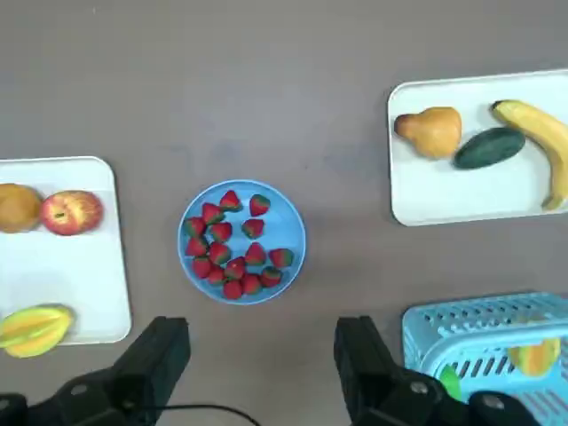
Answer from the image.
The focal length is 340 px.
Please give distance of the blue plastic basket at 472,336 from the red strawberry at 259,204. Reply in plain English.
A string stretched from the blue plastic basket at 472,336 to the red strawberry at 259,204 would measure 331 mm.
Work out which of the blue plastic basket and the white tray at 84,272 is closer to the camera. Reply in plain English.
Checking the blue plastic basket against the white tray at 84,272, the one with less depth is the blue plastic basket.
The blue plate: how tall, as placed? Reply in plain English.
In this pose, the height of the blue plate is 21 mm.
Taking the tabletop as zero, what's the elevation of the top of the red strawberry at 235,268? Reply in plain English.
Measured up from the tabletop, the highest point of the red strawberry at 235,268 is at 34 mm.
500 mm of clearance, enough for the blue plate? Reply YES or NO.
YES
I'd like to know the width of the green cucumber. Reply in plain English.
The green cucumber is approximately 49 mm in width.
